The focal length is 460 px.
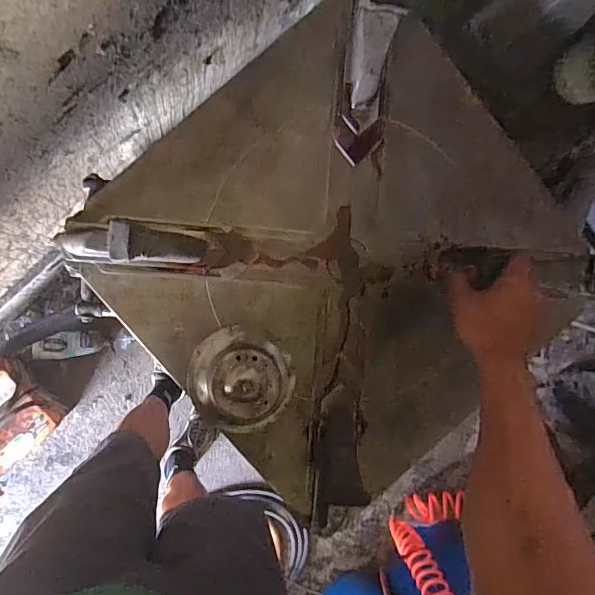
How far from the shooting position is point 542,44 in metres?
0.85

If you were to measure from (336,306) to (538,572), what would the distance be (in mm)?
374

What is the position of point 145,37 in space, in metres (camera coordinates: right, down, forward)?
(-0.202, -0.338, 0.594)

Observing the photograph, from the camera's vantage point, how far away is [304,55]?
0.63m

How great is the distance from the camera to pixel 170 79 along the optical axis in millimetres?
754

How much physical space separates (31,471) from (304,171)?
1165 millimetres

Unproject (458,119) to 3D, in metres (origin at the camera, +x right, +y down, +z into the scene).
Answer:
(0.214, -0.244, 0.687)

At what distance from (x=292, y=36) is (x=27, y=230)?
0.56m

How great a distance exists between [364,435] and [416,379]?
10.8 centimetres

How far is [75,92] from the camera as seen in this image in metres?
0.54

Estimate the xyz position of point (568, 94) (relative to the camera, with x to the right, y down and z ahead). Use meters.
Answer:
(0.466, -0.356, 0.908)

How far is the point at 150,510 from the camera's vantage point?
713 millimetres

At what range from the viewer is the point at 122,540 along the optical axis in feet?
2.12

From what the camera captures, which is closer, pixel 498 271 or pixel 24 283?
pixel 498 271

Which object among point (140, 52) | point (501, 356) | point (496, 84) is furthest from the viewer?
point (496, 84)

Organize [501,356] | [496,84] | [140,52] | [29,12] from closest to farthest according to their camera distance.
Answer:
[29,12], [501,356], [140,52], [496,84]

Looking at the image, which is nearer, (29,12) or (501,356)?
(29,12)

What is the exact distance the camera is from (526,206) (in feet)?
2.32

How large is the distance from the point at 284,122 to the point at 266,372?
33.5cm

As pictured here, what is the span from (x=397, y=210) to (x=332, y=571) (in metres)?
1.23

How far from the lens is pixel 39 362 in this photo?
1166 mm

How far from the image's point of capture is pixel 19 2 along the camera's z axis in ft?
1.22

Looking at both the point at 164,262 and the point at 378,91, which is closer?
the point at 164,262
